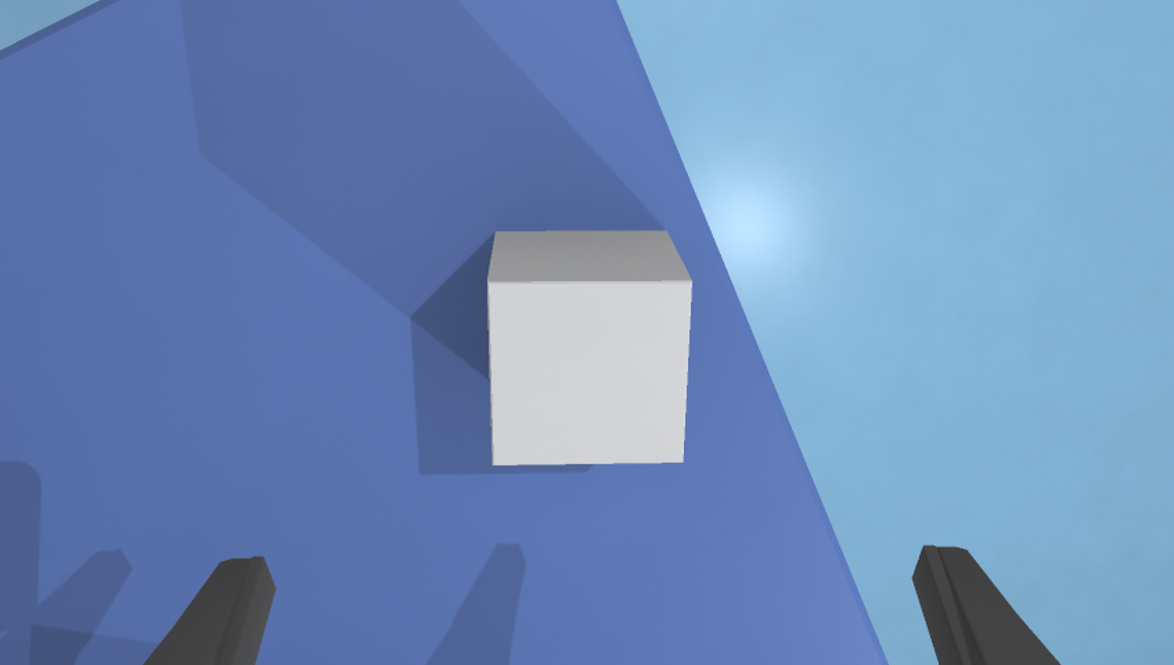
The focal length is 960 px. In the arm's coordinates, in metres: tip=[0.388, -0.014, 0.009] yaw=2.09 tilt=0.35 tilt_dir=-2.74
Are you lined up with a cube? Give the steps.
Cube: pixel (587, 348)
Spot straight below the gripper: (573, 348)
Error right in the image ≈ 0.003 m
Error up in the image ≈ 0.001 m
Image right, in the arm's axes = (cos(yaw), sin(yaw)) = (cos(2.09), sin(2.09)) = (-0.496, 0.868)
Image up, in the arm's axes = (-sin(yaw), cos(yaw)) = (-0.868, -0.496)
Move = error right · image right + error up · image up = 0.003 · (-0.496, 0.868) + 0.001 · (-0.868, -0.496) = (-0.002, 0.002) m
Goal = tip + move = (0.388, -0.014) + (-0.002, 0.002) = (0.386, -0.012) m
Length of the move = √((-0.002)² + 0.002²) = 0.003 m
Lined up (within 0.02 m)? 0.003 < 0.02, so yes
